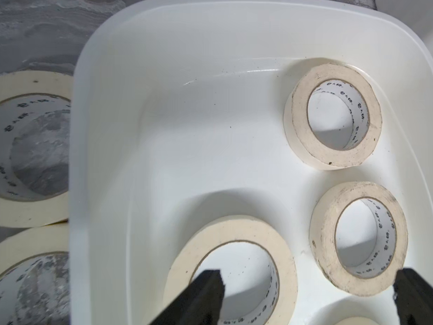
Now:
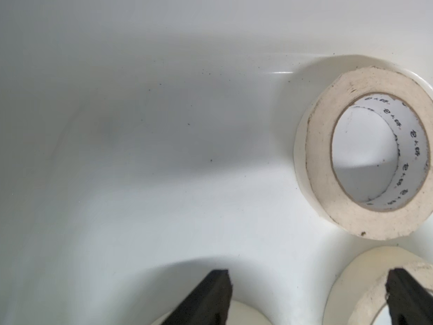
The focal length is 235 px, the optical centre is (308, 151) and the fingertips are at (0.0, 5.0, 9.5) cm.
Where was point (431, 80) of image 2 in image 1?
[367, 71]
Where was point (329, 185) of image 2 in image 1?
[308, 134]
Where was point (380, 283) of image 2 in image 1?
[342, 193]
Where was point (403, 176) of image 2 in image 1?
[356, 134]
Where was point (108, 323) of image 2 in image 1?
[172, 228]
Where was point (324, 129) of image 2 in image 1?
[302, 101]
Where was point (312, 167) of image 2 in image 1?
[296, 123]
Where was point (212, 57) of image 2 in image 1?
[229, 61]
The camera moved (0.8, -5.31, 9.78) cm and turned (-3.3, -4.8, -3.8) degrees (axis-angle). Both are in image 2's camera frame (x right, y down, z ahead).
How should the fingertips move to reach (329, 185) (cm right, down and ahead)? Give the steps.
Match in image 1: (308, 134)
Lens distortion: small
With the camera's turn undone = (308, 134) rotated by (3.3, 4.8, 3.8) degrees = (329, 121)
Disparity in y = 121 - 185 = -64 px
Pixels from centre = 121 - 151 = -30 px
Depth = (focal length · move down - pixels from centre · move ahead) / disparity = (235 · (-5.31) - (-30) · 9.78) / (-64) = (-1247.85 - (-293.4)) / (-64) = -954.45 / (-64) = 14.9 cm
Right of the camera ≈ 1.3 cm
Down from the camera ≈ 2.0 cm
From the fingertips = (right, down, depth) - fingertips = (1.3, 2.0, 14.9) - (0.0, 5.0, 9.5) = (1.3, -3.0, 5.4) cm
Is that point where the fingertips would close? no
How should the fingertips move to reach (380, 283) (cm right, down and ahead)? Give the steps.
Match in image 1: (342, 193)
Lens distortion: small
With the camera's turn undone = (342, 193) rotated by (3.3, 4.8, 3.8) degrees = (360, 183)
Disparity in y = 183 - 283 = -100 px
Pixels from centre = 183 - 151 = 32 px
Depth = (focal length · move down - pixels from centre · move ahead) / disparity = (235 · (-5.31) - 32 · 9.78) / (-100) = (-1247.85 - 312.96) / (-100) = -1560.81 / (-100) = 15.6 cm
Right of the camera ≈ 4.8 cm
Down from the camera ≈ 8.2 cm
From the fingertips = (right, down, depth) - fingertips = (4.8, 8.2, 15.6) - (0.0, 5.0, 9.5) = (4.8, 3.2, 6.1) cm
Is that point where the fingertips would close? no
